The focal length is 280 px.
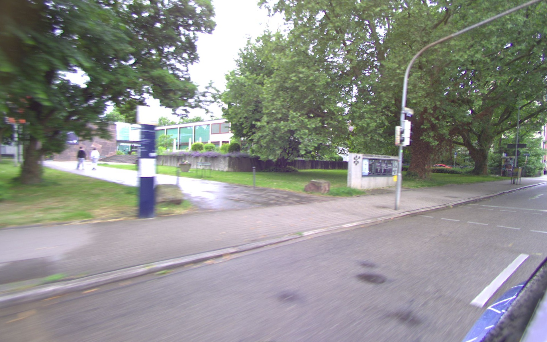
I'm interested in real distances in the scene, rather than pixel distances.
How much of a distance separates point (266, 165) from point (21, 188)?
23.3m

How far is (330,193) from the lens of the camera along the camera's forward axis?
1285 centimetres

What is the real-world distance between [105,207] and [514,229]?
10.3m

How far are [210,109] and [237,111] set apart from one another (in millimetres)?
8929

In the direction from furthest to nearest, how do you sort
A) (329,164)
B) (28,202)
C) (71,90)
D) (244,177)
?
(329,164)
(244,177)
(71,90)
(28,202)

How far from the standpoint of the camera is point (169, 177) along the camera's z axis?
18.6m

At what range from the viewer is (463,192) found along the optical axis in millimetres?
15842

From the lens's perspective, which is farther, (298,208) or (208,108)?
(208,108)

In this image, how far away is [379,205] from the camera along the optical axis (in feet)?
34.1

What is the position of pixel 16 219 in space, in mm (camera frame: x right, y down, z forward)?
(-4957, 975, 5539)

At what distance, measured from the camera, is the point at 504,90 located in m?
16.6

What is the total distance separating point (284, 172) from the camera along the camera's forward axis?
90.0 feet

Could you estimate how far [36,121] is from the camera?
34.1 feet

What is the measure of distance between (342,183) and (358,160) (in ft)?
9.44

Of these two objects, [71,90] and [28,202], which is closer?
[28,202]

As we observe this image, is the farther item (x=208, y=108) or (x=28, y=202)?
(x=208, y=108)

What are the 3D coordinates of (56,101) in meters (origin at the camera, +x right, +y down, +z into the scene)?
(-7.03, -2.11, 9.33)

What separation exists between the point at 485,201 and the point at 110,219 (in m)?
15.2

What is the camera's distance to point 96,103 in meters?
11.0

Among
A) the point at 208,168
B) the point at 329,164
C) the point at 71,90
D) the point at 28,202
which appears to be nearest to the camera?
the point at 28,202

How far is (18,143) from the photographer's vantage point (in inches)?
391

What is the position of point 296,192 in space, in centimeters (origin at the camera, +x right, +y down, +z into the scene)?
(123, 110, 1285)

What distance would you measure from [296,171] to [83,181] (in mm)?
21155
